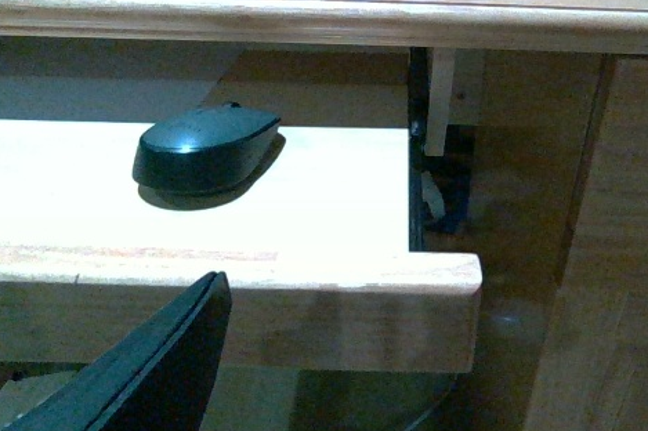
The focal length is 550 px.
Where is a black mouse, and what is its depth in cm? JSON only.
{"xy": [198, 152], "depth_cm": 26.5}
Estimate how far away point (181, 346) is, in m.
0.08
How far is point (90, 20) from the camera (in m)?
0.33
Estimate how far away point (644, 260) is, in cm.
42.7
